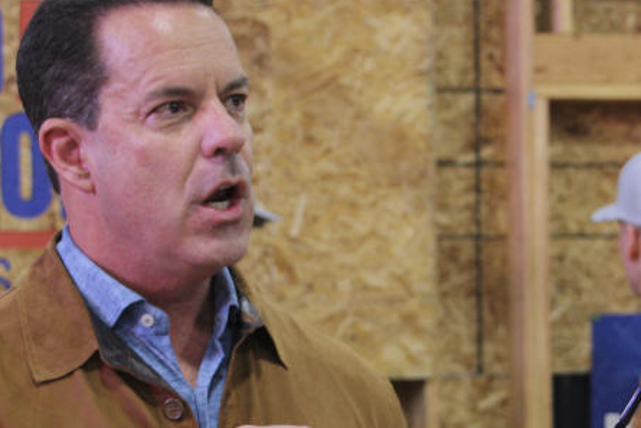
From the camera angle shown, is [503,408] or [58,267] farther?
[503,408]

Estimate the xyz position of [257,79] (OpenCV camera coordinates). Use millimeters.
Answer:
(-273, -576, 5372)

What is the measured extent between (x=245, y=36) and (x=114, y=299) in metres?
3.59

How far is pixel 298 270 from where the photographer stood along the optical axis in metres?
5.34

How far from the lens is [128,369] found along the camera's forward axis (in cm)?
181

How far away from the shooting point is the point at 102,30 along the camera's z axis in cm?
195

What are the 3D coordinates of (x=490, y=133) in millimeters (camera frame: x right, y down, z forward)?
(808, -382, 5877)

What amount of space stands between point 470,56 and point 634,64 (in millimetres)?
767

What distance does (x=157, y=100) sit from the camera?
1.92 m

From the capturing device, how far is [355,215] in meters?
5.43

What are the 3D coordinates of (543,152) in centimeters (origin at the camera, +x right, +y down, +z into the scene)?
(102, -28, 565)

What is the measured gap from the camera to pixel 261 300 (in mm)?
2104

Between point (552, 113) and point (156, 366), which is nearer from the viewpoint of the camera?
point (156, 366)

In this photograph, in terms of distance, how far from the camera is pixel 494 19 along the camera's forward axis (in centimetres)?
589

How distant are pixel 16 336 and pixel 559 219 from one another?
4.36m

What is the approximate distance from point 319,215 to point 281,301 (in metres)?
0.41

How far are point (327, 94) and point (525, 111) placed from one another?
3.08ft

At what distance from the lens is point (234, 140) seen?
193 centimetres

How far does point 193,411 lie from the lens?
1.85 m

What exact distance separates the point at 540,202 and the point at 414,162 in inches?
24.7

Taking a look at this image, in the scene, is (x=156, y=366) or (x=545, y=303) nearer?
(x=156, y=366)
